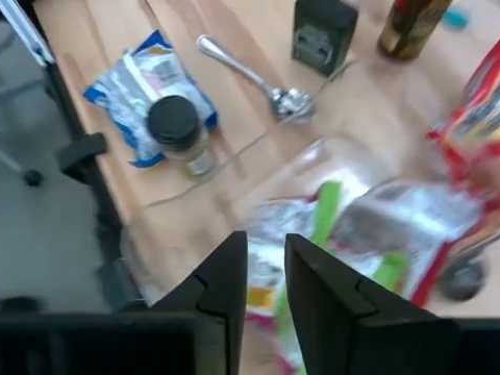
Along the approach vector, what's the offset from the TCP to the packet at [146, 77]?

Roughly 27.0 centimetres.

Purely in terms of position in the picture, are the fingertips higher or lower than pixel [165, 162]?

The fingertips are lower in the picture.

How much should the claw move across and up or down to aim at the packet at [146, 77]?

10.3 centimetres left and 4.1 centimetres up in the gripper's own frame.

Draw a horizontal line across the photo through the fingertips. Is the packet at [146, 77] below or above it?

The packet at [146, 77] appears above the fingertips in the photo.

